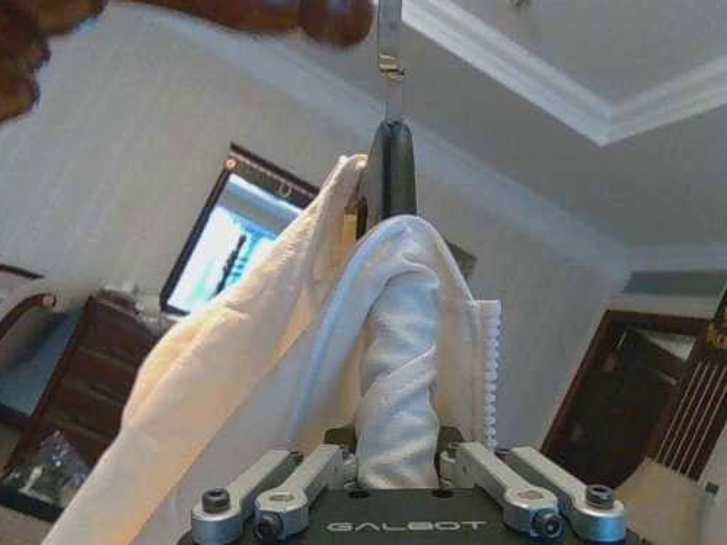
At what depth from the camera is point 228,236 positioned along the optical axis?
10.488ft

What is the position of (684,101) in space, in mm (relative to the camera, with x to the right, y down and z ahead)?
(1190, -634, 2170)

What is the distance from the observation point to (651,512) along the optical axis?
2235 millimetres

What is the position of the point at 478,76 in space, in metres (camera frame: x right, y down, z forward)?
(0.510, -0.865, 2.597)

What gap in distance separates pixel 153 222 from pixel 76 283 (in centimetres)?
65.1

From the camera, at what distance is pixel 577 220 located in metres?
3.689

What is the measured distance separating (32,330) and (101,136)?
112.4 centimetres

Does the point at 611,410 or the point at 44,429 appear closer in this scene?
the point at 44,429

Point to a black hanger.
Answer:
[395,169]

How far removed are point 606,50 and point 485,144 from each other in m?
1.068

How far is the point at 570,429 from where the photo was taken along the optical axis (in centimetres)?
354.7

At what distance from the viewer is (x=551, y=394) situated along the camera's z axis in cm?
367.5

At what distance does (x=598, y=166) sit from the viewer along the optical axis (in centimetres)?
287.0

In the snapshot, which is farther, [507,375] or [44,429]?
[507,375]

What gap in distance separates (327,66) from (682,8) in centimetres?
186.6

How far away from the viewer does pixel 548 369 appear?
12.044 ft

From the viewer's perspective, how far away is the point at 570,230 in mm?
3703

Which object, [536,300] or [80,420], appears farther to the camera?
[536,300]
